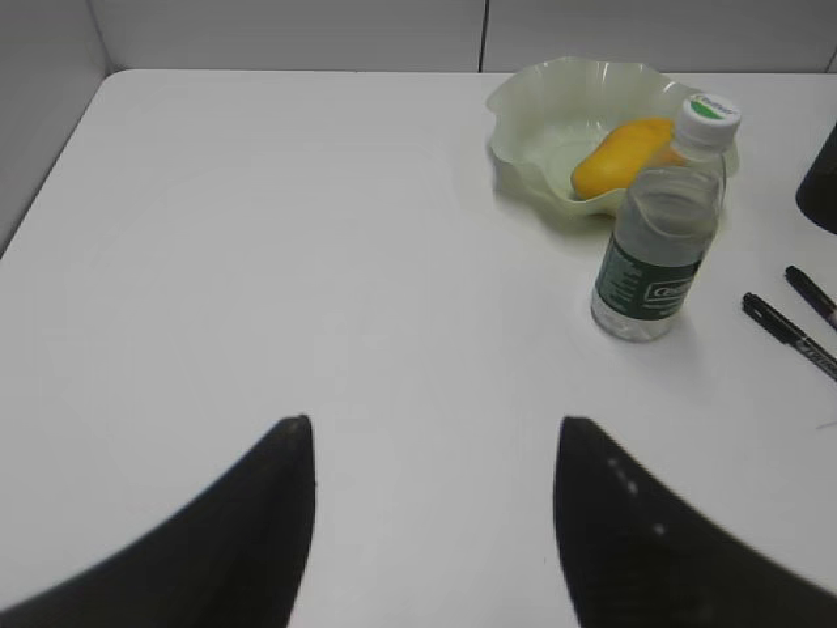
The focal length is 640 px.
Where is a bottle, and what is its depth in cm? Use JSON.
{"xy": [667, 219], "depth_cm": 37.5}
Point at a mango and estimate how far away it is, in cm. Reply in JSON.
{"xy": [611, 166], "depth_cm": 51.2}
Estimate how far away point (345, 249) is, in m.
0.505
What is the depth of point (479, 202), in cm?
55.0
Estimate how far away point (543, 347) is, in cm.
44.4
